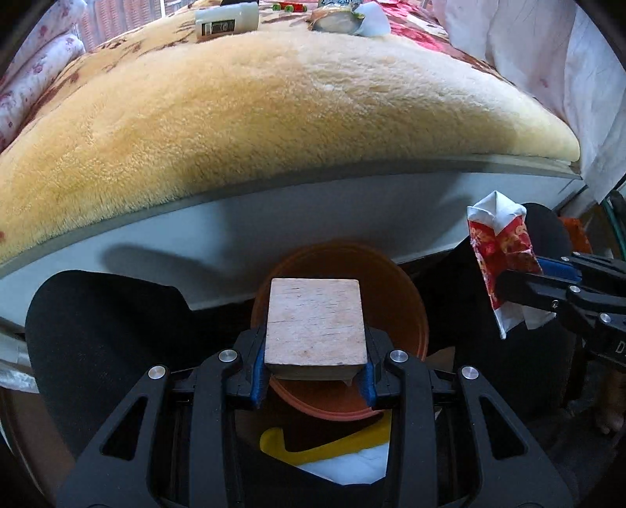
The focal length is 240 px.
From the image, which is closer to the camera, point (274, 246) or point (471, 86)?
point (471, 86)

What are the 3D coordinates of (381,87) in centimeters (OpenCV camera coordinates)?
(3.9, -9.8, 11.3)

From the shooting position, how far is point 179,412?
0.060m

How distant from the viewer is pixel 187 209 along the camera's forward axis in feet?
0.607

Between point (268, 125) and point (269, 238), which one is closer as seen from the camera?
point (268, 125)

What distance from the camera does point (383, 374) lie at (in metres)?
0.071

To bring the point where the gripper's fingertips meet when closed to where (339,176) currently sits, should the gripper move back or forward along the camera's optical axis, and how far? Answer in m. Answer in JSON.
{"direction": "forward", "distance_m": 0.035}

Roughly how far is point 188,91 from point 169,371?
0.427ft

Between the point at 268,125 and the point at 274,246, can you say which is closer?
the point at 268,125

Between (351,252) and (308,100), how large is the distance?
0.842ft

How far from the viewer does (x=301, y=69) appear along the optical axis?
0.104 metres

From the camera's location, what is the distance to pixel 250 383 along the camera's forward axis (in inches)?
2.63

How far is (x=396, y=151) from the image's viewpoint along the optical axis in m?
0.140

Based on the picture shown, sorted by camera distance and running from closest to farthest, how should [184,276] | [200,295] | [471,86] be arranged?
[471,86] → [184,276] → [200,295]

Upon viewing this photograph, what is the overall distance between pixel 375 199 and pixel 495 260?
17.1cm

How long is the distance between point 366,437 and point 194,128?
15.09 inches

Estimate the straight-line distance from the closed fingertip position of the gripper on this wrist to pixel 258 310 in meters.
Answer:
0.172

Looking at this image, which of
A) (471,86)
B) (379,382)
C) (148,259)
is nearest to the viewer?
(379,382)

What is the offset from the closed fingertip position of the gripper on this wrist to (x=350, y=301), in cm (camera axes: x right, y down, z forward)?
(1.4, -1.7, -4.2)

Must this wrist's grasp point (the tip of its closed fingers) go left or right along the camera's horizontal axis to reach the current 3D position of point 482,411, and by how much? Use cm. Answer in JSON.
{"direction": "right", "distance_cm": 4.9}

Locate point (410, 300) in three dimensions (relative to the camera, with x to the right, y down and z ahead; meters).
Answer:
(0.142, 0.070, 0.336)

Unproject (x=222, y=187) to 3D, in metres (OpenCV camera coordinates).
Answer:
(-0.054, -0.038, 0.129)

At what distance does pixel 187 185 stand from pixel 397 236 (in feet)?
1.129

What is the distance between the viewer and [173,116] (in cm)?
9.2

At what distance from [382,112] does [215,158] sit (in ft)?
0.314

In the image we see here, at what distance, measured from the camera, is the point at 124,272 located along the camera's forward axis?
0.787 ft

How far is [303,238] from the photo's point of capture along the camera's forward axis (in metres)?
0.304
